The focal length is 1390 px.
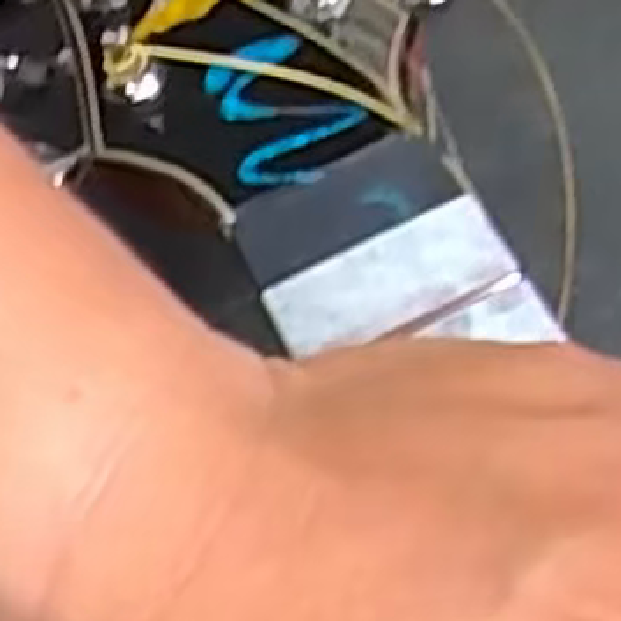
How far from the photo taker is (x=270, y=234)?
0.855 ft

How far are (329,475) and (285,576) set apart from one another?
0.64 inches

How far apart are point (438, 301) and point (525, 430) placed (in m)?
0.060

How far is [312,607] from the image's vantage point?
0.175 metres

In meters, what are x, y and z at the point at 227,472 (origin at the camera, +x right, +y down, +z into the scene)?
(-0.011, 0.021, 0.188)

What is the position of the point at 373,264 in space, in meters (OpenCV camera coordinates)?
(0.012, -0.008, 0.252)

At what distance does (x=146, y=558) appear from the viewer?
7.09 inches

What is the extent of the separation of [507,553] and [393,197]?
0.100m

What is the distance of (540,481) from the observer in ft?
0.603

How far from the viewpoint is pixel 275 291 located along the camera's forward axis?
9.99 inches

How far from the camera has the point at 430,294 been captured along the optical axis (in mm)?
249

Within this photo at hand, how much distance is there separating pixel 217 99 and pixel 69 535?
137mm

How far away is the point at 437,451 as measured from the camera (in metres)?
0.191

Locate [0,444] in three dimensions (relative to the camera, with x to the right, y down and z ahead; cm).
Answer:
(-3.9, 1.7, 18.4)

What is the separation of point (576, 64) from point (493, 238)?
0.154 m

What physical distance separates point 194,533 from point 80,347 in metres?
0.030

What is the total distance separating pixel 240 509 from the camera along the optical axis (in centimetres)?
18.4

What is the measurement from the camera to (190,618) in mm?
177
